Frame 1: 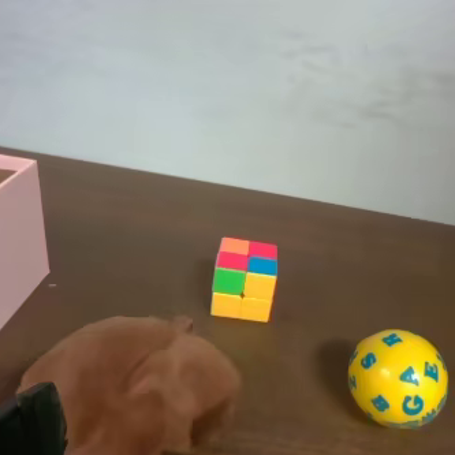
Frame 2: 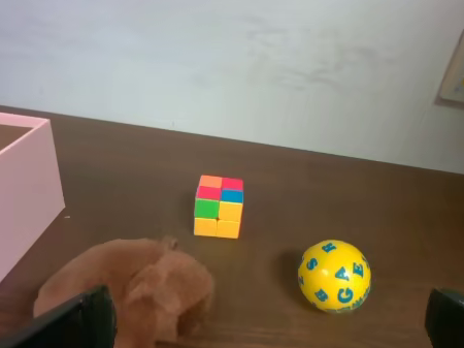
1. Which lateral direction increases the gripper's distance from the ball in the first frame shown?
Left.
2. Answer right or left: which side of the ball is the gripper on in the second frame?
Left.
